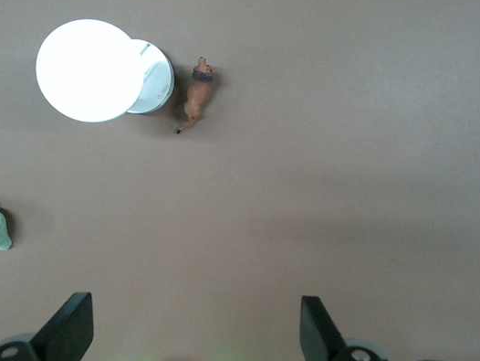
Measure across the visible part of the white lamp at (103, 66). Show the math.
Actual size: about 11.0 cm
Edges: (94, 20), (113, 117)
Size in the image = sqrt((113 - 94)^2 + (117 - 20)^2) = 99 px
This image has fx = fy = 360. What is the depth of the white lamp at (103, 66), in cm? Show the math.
Depth = focal length * actual size / size in the image = 360 * 11.0 / 99 = 40.0 cm
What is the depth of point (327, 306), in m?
0.69
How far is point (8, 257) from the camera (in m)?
0.68
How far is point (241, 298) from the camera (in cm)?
68.4
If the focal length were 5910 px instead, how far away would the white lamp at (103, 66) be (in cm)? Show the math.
Depth = focal length * actual size / size in the image = 5910 * 11.0 / 99 = 656.7 cm
